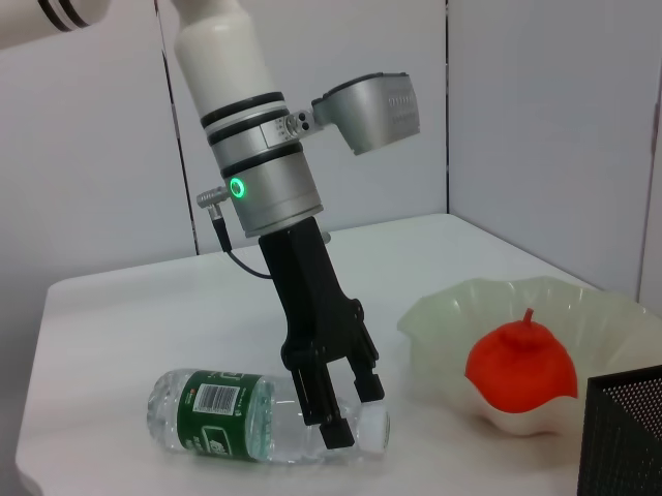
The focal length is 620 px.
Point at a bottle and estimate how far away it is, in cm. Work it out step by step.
Position in the image: (265, 417)
Opposite edges: (148, 409), (389, 429)
Span in pixels = √((389 − 148)² + (429 − 409)²) = 242 px
Physical span ≈ 18.2 cm
Distance = focal length × physical span ÷ span in pixels = 620 × 18.2 ÷ 242 = 46.6 cm
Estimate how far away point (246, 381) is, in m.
0.46
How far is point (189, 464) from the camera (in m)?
0.47
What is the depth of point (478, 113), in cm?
87.6
